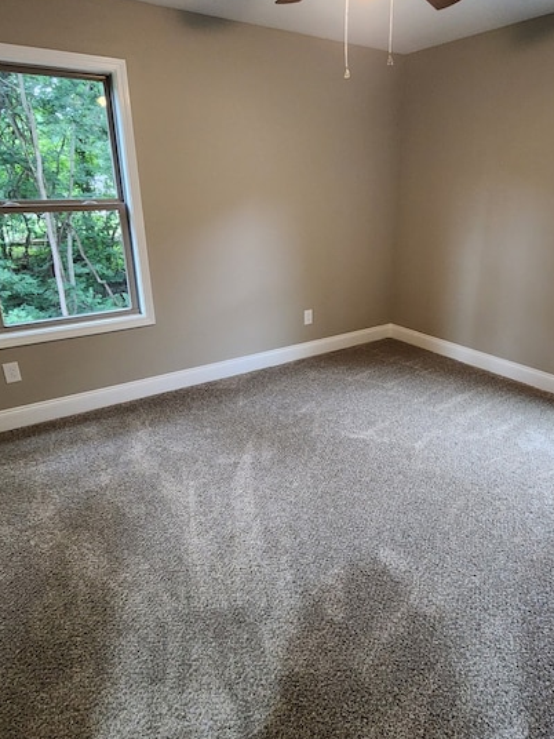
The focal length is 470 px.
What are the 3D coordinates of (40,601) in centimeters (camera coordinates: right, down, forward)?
(-85, 85, 187)

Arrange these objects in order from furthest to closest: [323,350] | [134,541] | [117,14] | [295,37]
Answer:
[323,350]
[295,37]
[117,14]
[134,541]

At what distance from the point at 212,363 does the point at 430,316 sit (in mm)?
1955

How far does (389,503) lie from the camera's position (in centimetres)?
225

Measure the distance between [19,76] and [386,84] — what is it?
2.67 metres

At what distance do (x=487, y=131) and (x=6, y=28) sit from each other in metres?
3.04

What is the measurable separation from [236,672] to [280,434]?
4.87 ft

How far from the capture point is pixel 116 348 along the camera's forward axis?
333 cm

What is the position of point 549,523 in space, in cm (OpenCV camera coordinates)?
(123, 69, 205)

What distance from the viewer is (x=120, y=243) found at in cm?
321

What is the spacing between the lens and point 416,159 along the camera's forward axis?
12.8ft

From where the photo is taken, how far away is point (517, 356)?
3.48 m

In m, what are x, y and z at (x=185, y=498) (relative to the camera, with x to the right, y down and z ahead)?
(-0.43, 0.62, 2.39)

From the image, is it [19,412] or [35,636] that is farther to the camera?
[19,412]

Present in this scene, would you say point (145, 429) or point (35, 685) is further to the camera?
point (145, 429)

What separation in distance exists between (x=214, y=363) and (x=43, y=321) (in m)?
1.17

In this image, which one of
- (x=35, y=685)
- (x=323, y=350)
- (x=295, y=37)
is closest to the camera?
(x=35, y=685)

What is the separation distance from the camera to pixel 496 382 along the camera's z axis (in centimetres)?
348

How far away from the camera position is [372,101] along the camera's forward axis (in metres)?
3.77

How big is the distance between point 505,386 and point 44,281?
3234 mm

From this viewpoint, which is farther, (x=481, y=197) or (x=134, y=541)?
(x=481, y=197)

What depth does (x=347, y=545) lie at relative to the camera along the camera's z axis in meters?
2.01

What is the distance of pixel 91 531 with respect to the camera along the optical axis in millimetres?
2214
